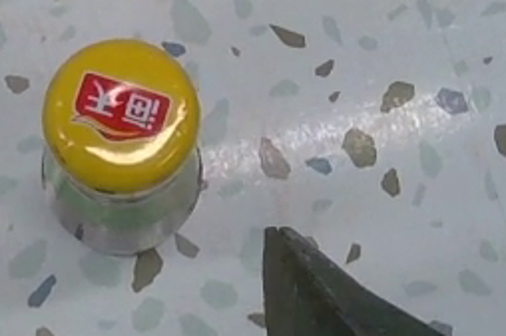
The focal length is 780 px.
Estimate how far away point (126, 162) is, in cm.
15.9
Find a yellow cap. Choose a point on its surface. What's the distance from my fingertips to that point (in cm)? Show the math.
Where the fingertips would meet: pixel (119, 242), depth ≈ 14.8 cm
Yellow cap: pixel (120, 108), depth ≈ 16.0 cm
Forward = object depth - fingertip depth = 16.0 - 14.8 = 1.2 cm
Right of the fingertips ≈ 0.0 cm
Down from the fingertips ≈ -2.6 cm
Total distance = √(forward² + right² + down²) = √(1.2² + 0.0² + (-2.6)²) = 2.9 cm
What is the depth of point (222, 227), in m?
0.345
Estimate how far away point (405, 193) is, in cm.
35.2
